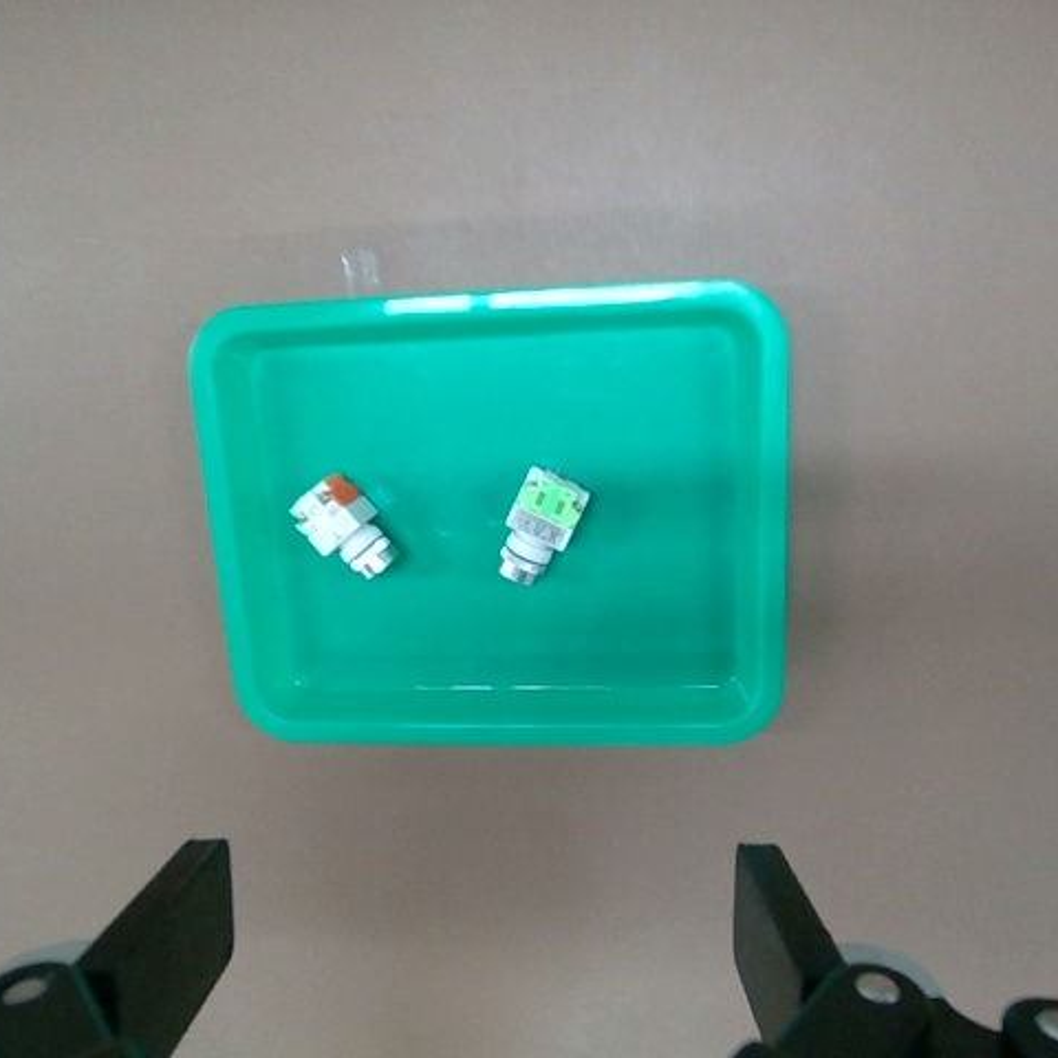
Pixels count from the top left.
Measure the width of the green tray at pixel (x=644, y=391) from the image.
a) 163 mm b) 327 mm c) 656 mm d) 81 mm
b)
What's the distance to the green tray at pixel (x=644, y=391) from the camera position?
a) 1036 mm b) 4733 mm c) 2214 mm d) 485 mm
d)
